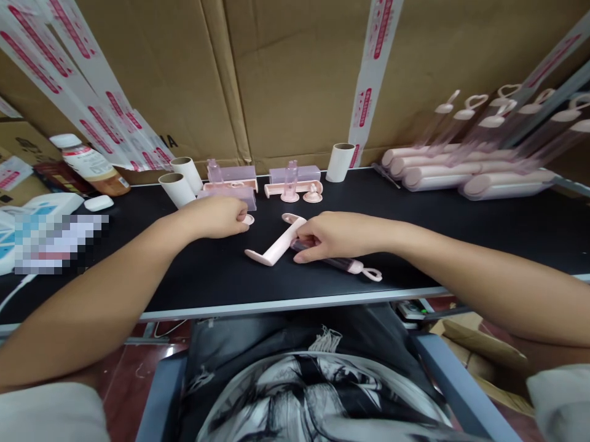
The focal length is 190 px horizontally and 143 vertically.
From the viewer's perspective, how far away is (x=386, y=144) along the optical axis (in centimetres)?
49.5

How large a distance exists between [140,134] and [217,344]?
0.582 m

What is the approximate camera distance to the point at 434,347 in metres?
0.415

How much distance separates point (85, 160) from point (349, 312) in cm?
68.4

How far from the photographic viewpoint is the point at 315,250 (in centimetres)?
26.5

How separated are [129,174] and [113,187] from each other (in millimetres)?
74

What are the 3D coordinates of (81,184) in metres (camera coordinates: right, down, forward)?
(-0.482, -0.110, 0.371)

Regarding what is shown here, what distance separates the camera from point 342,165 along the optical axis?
434 millimetres

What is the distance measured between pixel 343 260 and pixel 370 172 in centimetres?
33.3

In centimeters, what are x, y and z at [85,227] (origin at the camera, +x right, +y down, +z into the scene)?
(-39.3, 1.5, 31.0)

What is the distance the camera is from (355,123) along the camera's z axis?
1.418 feet

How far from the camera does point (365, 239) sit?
23.0cm

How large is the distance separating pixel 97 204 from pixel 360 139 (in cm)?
61.0

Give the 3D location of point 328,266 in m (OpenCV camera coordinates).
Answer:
(0.046, 0.086, 0.289)

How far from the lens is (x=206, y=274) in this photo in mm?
302

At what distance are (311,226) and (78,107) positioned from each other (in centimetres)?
48.1

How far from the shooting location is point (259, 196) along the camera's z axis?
1.359ft

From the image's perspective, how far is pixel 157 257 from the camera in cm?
19.7
